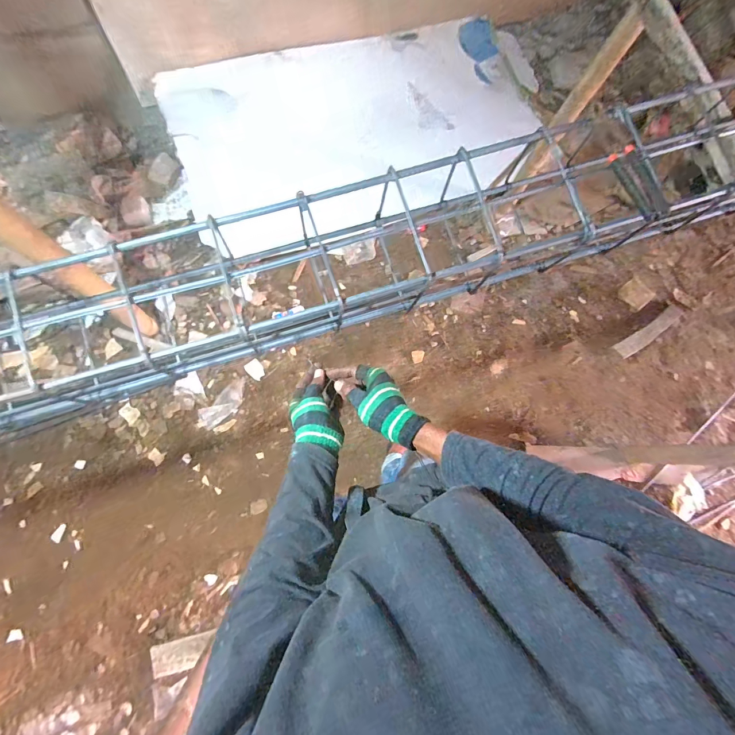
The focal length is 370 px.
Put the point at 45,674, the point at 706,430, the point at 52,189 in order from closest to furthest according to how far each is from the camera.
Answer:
the point at 45,674 < the point at 706,430 < the point at 52,189

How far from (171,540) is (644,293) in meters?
2.146

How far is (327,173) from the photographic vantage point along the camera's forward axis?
77.30 inches

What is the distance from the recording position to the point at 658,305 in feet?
5.185

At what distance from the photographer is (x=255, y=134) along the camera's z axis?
1.777 metres

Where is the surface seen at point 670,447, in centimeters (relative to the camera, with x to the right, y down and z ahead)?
(111.7, 29.5, 134.5)

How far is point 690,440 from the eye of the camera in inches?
53.38

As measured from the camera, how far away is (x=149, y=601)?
1.260 meters

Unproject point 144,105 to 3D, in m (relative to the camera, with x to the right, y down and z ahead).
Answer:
(-1.003, -1.178, 1.642)

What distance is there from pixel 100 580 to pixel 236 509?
509mm

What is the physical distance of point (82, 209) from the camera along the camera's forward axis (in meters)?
1.584

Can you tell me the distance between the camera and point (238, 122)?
1.728 meters

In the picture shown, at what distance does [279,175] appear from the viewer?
1878mm

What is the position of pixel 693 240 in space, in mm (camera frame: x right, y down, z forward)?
(1361, -528, 1523)

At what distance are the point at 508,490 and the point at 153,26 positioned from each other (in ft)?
6.888

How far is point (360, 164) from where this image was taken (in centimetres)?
196.5

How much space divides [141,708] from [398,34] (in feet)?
9.590

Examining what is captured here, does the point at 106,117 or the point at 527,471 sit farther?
the point at 106,117

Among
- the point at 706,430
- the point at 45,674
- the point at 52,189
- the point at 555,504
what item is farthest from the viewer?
the point at 52,189

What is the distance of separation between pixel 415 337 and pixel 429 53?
59.41 inches

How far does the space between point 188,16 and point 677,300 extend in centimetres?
233.4

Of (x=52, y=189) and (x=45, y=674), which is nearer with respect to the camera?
(x=45, y=674)

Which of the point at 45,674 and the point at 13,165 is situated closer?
the point at 45,674
